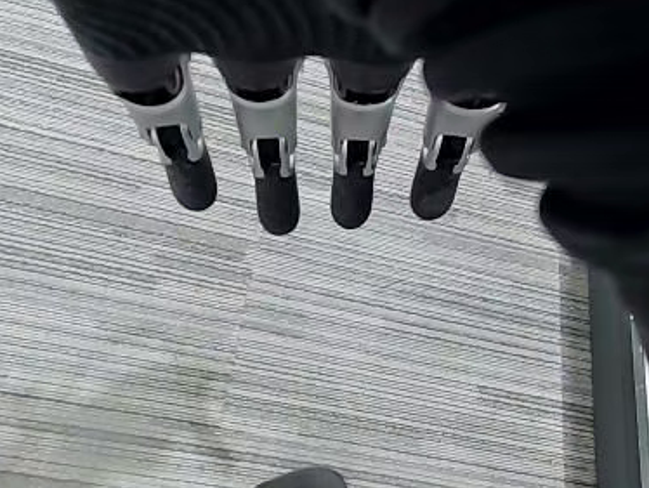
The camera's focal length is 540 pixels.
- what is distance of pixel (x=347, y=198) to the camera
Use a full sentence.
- From the lens, pixel (x=347, y=198) is about 0.180 meters away.
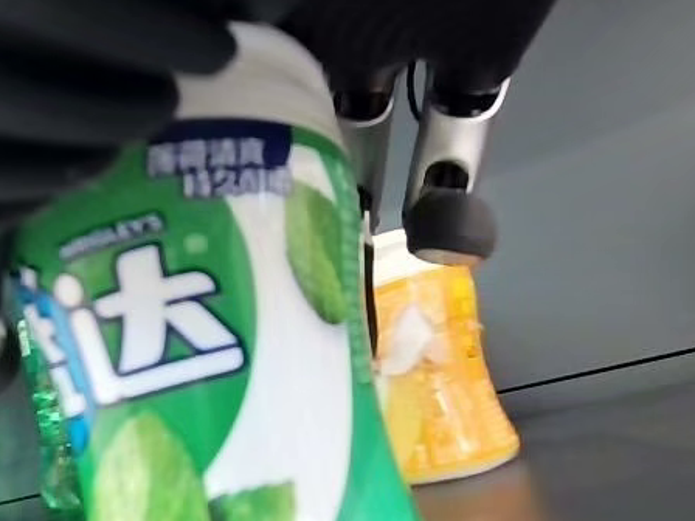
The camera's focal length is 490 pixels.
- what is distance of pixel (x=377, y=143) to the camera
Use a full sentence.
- From the lens, pixel (x=377, y=143) is about 0.122 meters away.
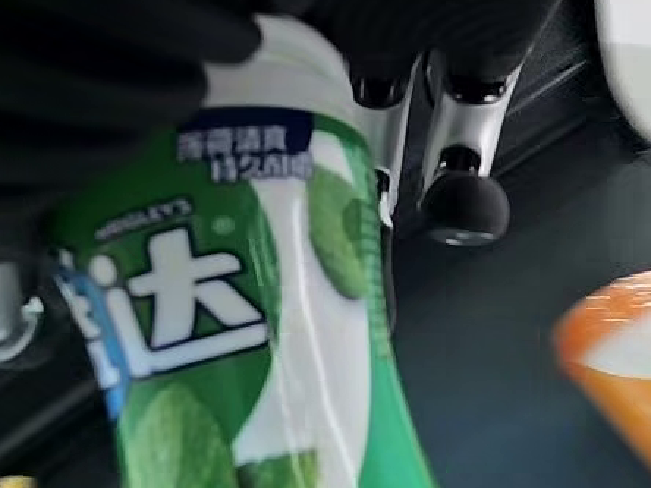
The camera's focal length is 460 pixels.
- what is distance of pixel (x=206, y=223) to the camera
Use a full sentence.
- From the lens, pixel (x=206, y=223) is about 0.063 meters away.
